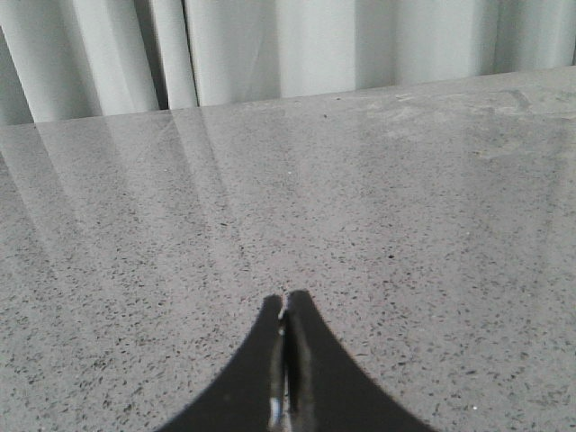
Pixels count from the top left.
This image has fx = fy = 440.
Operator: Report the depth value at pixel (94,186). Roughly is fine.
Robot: 425mm
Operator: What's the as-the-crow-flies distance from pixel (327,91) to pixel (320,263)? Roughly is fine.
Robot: 419mm
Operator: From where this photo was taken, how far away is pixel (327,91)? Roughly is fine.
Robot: 640mm
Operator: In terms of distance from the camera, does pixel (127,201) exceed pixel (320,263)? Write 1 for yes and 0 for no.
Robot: 1
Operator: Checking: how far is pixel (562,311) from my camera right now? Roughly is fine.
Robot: 218mm
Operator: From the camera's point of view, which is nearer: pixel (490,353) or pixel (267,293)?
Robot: pixel (490,353)
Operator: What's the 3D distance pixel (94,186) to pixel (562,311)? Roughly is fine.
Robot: 385mm
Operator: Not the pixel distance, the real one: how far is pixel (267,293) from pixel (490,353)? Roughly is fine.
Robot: 116mm
